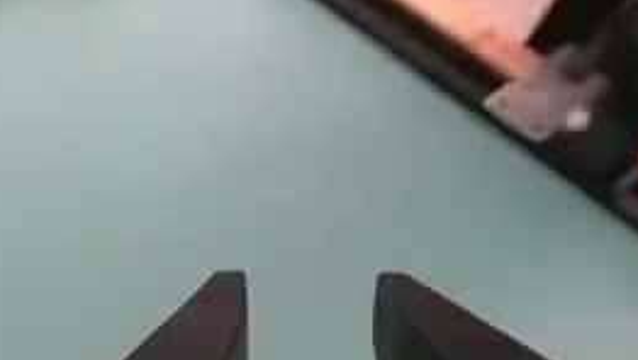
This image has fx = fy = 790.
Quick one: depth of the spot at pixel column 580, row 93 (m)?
0.676 metres
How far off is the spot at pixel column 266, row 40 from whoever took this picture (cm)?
58.4 centimetres
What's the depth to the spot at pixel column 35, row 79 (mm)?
451 millimetres
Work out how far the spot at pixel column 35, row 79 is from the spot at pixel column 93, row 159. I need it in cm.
7.1 centimetres
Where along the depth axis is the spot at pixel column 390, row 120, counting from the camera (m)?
0.567 metres
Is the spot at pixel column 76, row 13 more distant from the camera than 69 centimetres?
no
